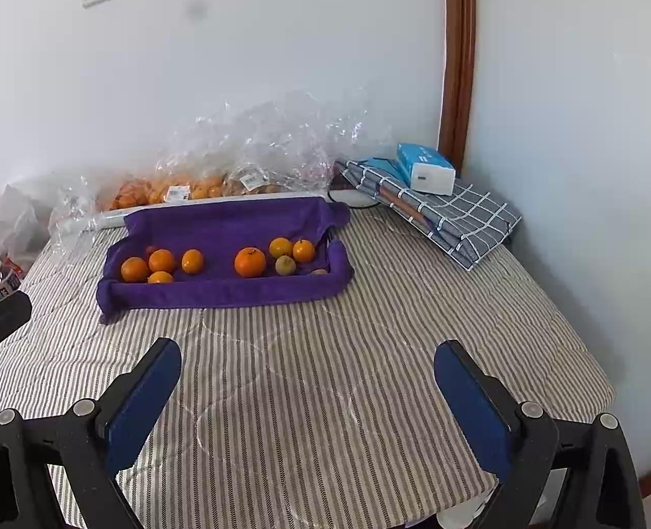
Report the depth value at point (41,278). [cm]
Roughly 40.7 cm.
How far back from the lens is the blue tissue pack? [cm]
Roughly 54.5 cm.
Identify whichever of point (307,14) and the purple towel-lined tray at (220,296) lies farther from the camera.
Point (307,14).
Where in the image can you see a small greenish fruit?
(285,264)
